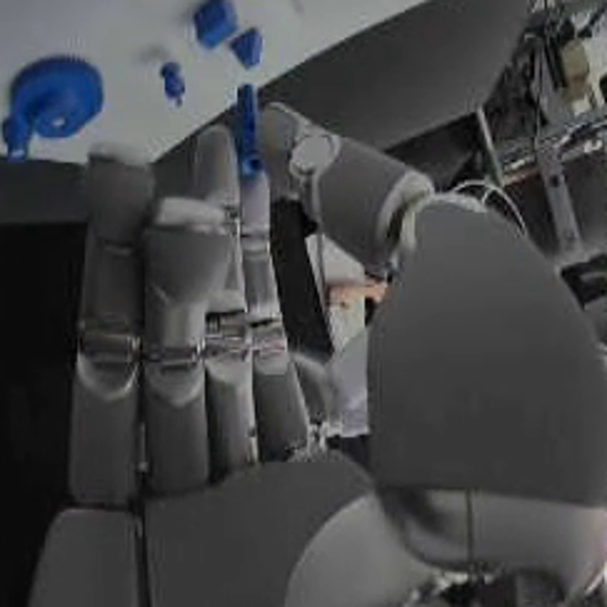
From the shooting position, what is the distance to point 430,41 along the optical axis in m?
0.285

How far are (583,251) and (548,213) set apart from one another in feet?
0.619

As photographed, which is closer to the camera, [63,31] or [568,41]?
[63,31]

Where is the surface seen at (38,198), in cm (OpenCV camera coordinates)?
(-29.1, -8.4, 29.2)

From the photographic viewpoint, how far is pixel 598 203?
3.104ft

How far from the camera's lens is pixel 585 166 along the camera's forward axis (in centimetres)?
96.3

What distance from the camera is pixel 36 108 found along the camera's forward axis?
15.2 cm

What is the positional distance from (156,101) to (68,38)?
0.099 metres

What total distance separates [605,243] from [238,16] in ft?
4.629

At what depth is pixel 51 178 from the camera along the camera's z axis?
27.3 cm

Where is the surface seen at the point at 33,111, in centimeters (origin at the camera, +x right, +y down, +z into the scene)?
(-16.8, -8.9, 15.3)

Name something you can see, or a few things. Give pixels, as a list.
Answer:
- small blue peg (246, 126)

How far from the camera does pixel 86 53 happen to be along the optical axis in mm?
151

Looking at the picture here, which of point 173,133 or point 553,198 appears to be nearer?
point 173,133

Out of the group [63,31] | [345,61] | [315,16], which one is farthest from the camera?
[345,61]

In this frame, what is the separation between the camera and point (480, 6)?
23.6 cm

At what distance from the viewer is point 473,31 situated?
0.279 m

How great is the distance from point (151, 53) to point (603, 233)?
4.771ft
